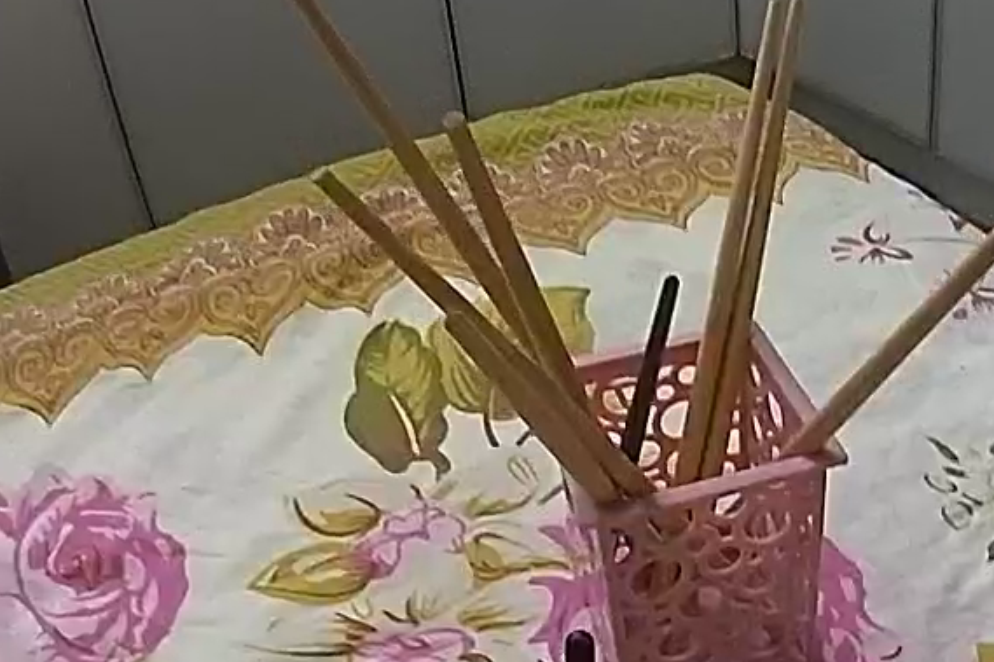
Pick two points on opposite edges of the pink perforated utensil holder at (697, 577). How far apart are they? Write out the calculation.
Real size: about 7.2 cm
Edges: (588, 542), (826, 494)
Apparent size = sqrt((826 - 588)^2 + (542 - 494)^2) = 243 px
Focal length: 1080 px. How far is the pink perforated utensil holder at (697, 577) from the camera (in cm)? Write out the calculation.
Depth = focal length * real size / apparent size = 1080 * 7.2 / 243 = 32.0 cm
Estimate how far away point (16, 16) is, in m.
0.95
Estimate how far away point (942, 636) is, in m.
0.37
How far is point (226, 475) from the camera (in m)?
0.47
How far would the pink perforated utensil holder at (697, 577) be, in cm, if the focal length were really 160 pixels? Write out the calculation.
Depth = focal length * real size / apparent size = 160 * 7.2 / 243 = 4.7 cm
